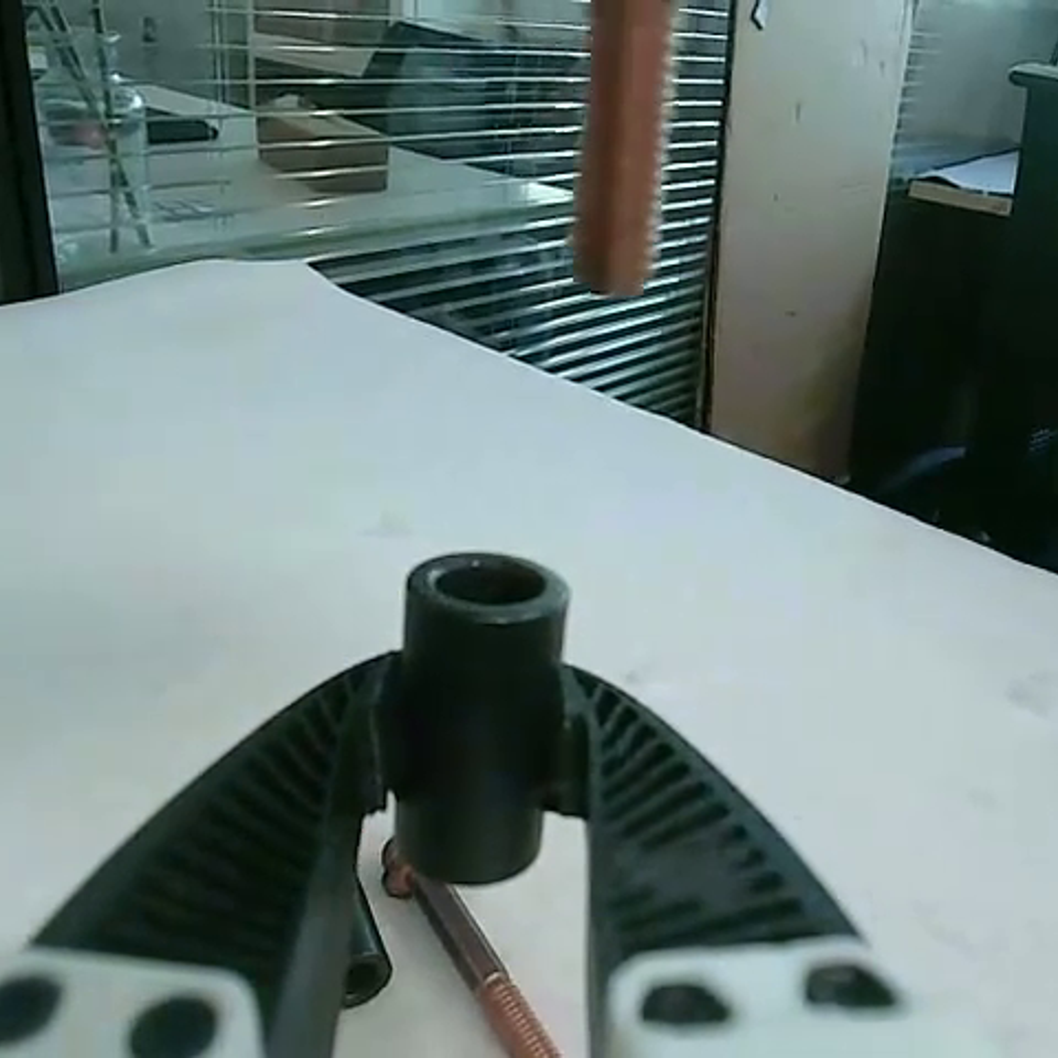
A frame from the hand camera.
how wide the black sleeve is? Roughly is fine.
2 centimetres

